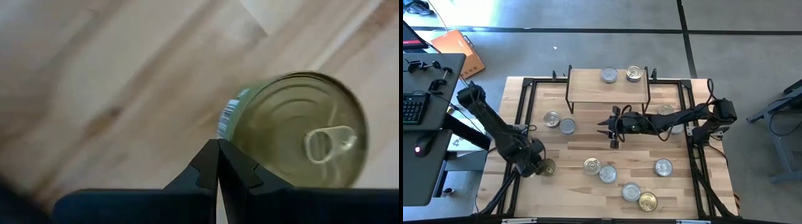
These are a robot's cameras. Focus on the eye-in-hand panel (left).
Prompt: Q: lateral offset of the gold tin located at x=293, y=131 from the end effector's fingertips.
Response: right: 0.039 m

